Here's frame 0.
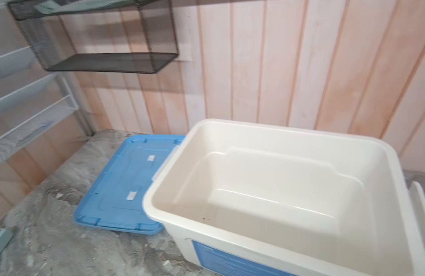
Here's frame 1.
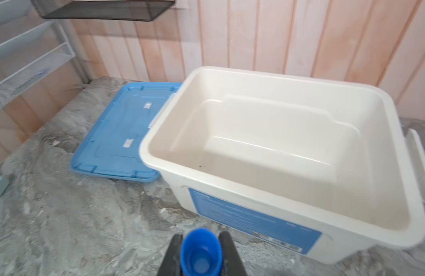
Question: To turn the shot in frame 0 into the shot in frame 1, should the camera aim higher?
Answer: no

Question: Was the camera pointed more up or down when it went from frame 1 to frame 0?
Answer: up

